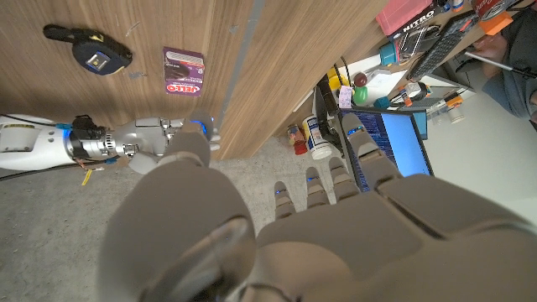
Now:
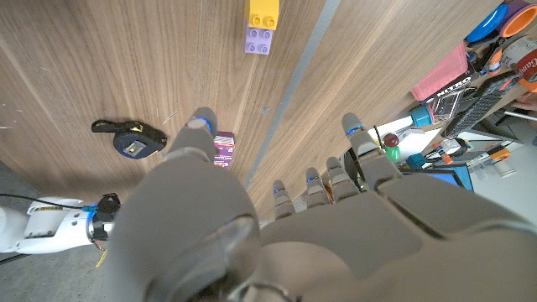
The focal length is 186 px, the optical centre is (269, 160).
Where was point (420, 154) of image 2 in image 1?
[386, 98]
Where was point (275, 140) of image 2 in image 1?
[246, 66]
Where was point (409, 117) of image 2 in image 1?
[377, 56]
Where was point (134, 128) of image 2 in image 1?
[94, 37]
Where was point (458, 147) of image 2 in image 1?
[419, 90]
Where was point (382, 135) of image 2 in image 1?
[352, 74]
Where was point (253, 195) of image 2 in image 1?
[227, 131]
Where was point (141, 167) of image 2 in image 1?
[107, 86]
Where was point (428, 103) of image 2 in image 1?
[395, 39]
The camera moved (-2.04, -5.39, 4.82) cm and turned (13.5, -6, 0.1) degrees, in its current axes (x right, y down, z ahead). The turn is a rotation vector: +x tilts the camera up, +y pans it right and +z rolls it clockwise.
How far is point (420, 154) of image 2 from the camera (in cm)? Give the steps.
Same point in image 1: (386, 98)
Lens distortion: small, but non-square pixels can throw off triangulation
Estimated depth ≈ 98.4 cm
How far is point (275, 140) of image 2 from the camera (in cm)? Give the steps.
Same point in image 1: (246, 66)
Lens distortion: small, but non-square pixels can throw off triangulation
Estimated depth ≈ 44.3 cm
